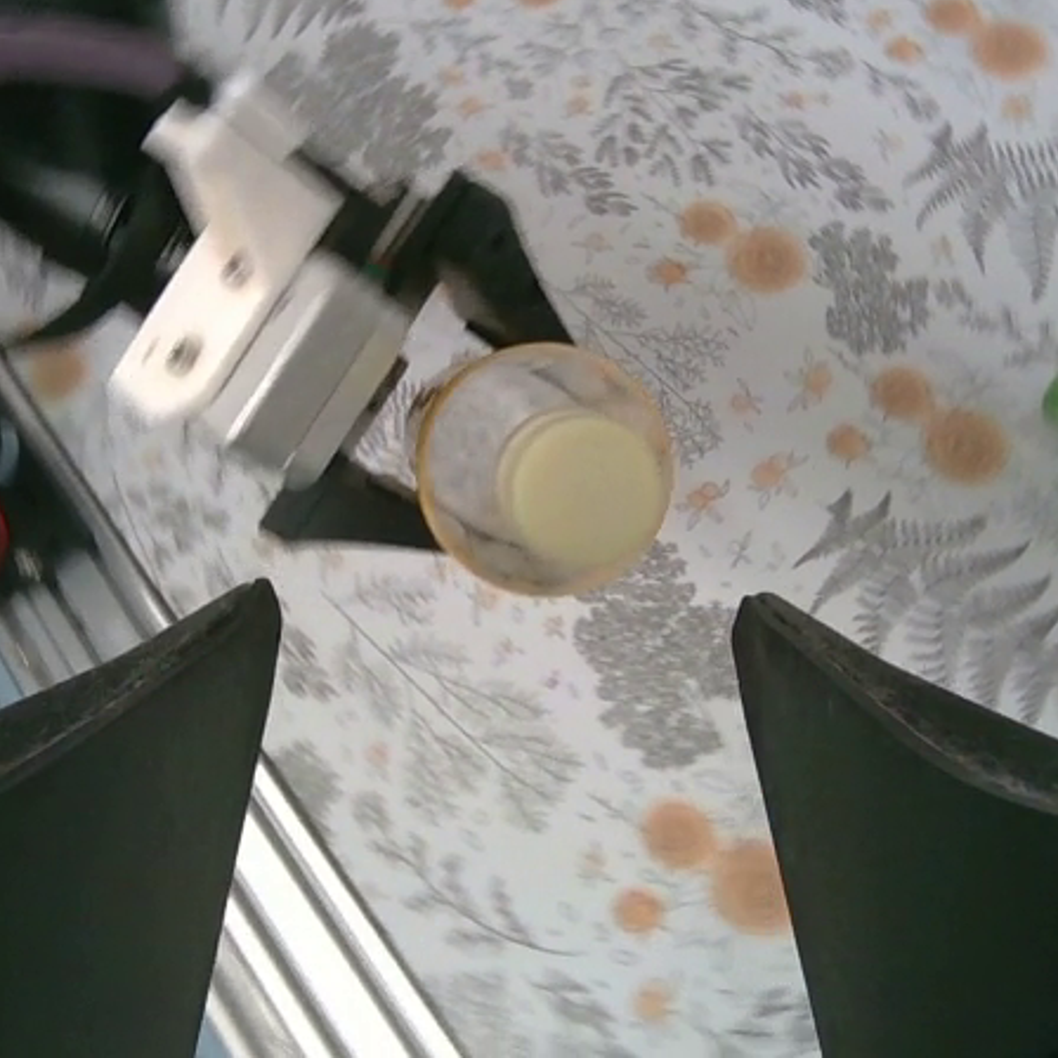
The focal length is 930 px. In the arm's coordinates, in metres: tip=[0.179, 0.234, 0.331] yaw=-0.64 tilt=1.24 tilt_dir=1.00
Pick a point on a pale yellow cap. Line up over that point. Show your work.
Pale yellow cap: at (582, 480)
Going straight down, the gripper lands at: (628, 762)
Gap right in the picture ~ 0.010 m, ignoring height (the point only appears left of the landing spot because of the viewpoint)
Gap up in the picture ~ 0.030 m
Picture right, in the arm's axes = (cos(yaw), sin(yaw)) = (cos(-0.64), sin(-0.64)) = (0.802, -0.597)
Picture up, in the arm's axes = (-sin(yaw), cos(yaw)) = (0.597, 0.802)
Move = gap right * picture right + gap up * picture up = 0.010 * (0.802, -0.597) + 0.030 * (0.597, 0.802) = (0.026, 0.018) m
Target = tip + move = (0.179, 0.234) + (0.026, 0.018) = (0.205, 0.252) m
Length of the move = sqrt(0.026**2 + 0.018**2) = 0.032 m
Lined up before moving (within 0.02 m)? 0.032 >= 0.02, so no
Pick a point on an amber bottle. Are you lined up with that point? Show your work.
Amber bottle: at (464, 456)
Going straight down, the gripper lands at: (628, 762)
Gap right in the picture ~ -0.017 m
Gap up in the picture ~ 0.043 m
Picture right, in the arm's axes = (cos(yaw), sin(yaw)) = (cos(-0.64), sin(-0.64)) = (0.802, -0.597)
Picture up, in the arm's axes = (-sin(yaw), cos(yaw)) = (0.597, 0.802)
Move = gap right * picture right + gap up * picture up = -0.017 * (0.802, -0.597) + 0.043 * (0.597, 0.802) = (0.012, 0.045) m
Target = tip + move = (0.179, 0.234) + (0.012, 0.045) = (0.191, 0.279) m
Length of the move = sqrt(0.012**2 + 0.045**2) = 0.047 m
Lined up (within 0.02 m)? 0.047 >= 0.02, so no
